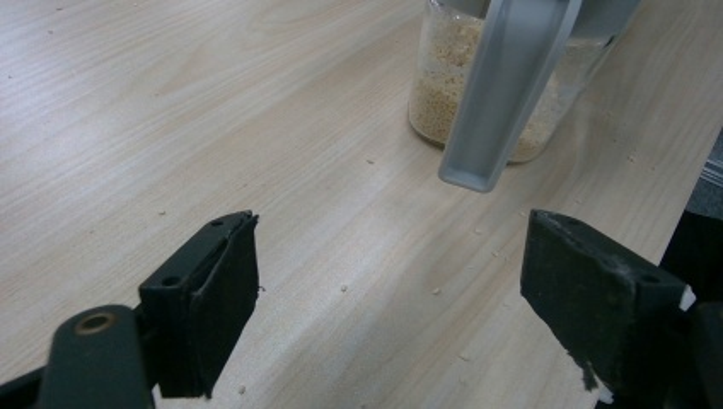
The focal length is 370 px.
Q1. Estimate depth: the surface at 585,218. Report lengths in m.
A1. ~0.163 metres

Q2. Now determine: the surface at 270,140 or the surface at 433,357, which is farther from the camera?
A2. the surface at 270,140

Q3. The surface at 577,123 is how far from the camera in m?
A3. ~0.198 metres

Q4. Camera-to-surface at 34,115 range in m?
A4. ~0.182 metres

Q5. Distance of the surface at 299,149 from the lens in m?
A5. ~0.178 metres

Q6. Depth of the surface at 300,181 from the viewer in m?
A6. ~0.167 metres

